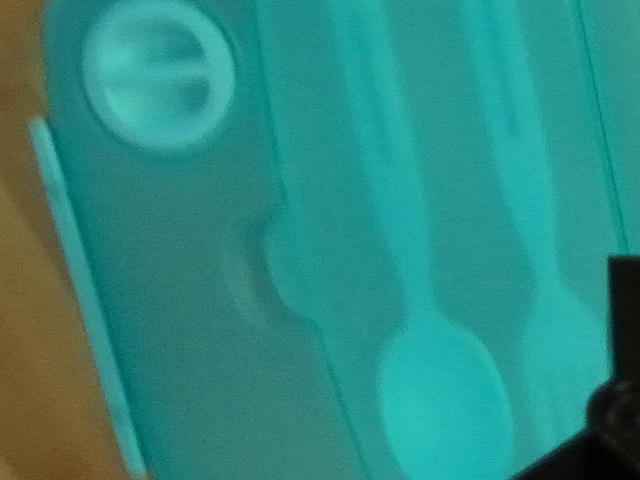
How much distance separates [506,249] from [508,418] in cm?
4.9

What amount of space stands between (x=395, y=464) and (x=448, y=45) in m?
0.12

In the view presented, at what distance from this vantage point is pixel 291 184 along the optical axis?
1.017ft

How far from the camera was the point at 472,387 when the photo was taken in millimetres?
311

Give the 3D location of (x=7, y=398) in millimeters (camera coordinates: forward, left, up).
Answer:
(438, 108, -56)

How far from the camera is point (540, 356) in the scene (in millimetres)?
302

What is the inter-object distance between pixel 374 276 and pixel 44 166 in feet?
0.32

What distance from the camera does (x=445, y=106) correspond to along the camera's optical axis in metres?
0.29

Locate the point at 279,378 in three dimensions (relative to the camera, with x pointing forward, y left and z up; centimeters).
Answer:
(32.8, 1.0, -3.9)

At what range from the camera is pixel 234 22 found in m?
0.30

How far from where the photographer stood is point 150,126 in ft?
1.03

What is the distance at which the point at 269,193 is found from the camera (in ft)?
1.03

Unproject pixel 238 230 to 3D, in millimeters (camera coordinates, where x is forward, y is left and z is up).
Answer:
(318, 21, 3)

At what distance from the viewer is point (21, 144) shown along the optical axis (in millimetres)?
412

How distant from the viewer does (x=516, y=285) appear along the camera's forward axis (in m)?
0.30

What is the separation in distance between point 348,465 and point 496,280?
71 mm
